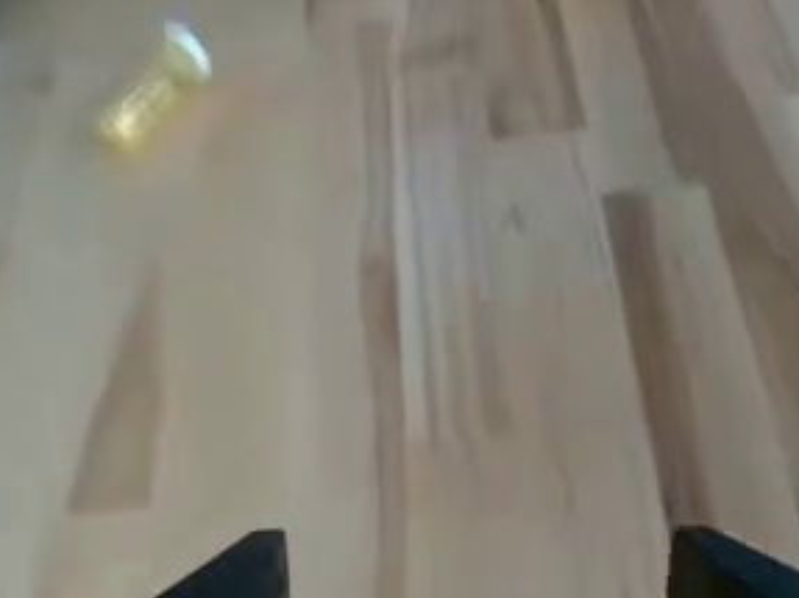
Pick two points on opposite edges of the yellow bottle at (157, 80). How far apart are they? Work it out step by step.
Actual size: about 6.2 cm
Opposite edges: (104, 134), (196, 42)
Apparent size = sqrt((196 - 104)^2 + (134 - 42)^2) = 130 px
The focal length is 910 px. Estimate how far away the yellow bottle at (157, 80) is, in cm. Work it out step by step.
Depth = focal length * actual size / apparent size = 910 * 6.2 / 130 = 43.4 cm
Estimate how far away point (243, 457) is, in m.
0.34
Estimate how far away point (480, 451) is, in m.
0.33
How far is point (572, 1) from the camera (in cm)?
45.3
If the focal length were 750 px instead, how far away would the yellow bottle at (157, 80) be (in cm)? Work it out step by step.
Depth = focal length * actual size / apparent size = 750 * 6.2 / 130 = 35.8 cm
